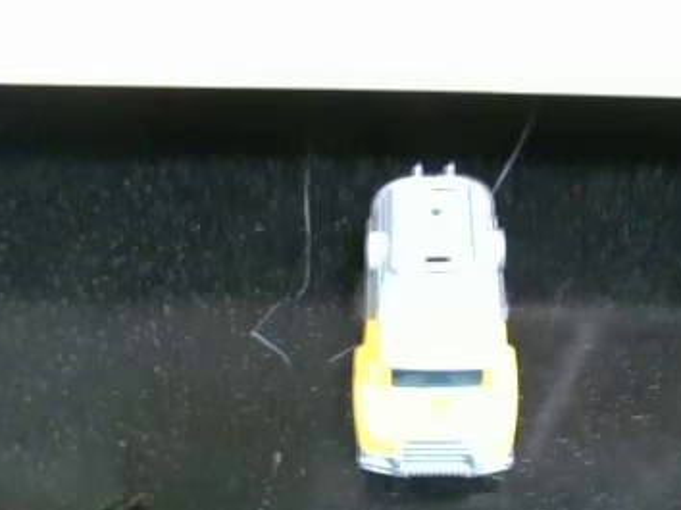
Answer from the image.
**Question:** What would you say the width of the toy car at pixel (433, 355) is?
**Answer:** 0.048 metres

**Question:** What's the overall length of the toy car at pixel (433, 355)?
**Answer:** 0.109 metres

